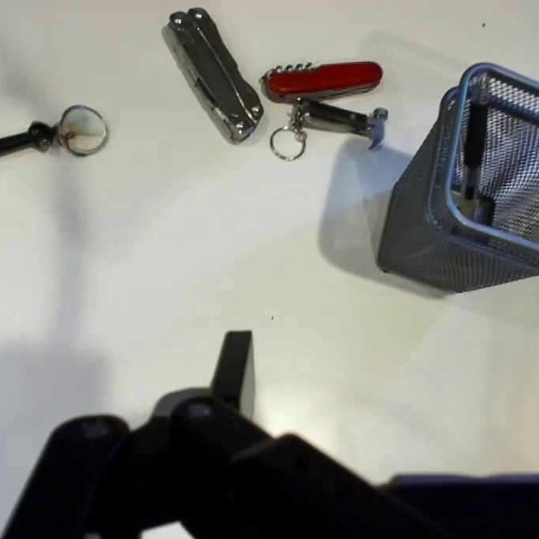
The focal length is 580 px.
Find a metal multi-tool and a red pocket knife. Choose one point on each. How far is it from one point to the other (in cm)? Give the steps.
Metal multi-tool: pixel (228, 97), depth ≈ 39.7 cm
Red pocket knife: pixel (337, 79), depth ≈ 42.7 cm
Difference across the image ≈ 8.0 cm
Depth difference = 42.7 - 39.7 = 3.0 cm
Straight-line distance = √(difference across the image² + depth difference²) = √(8.0² + 3.0²) = 8.5 cm
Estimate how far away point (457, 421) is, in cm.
40.8
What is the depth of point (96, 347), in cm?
35.6
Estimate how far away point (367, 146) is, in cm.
44.0
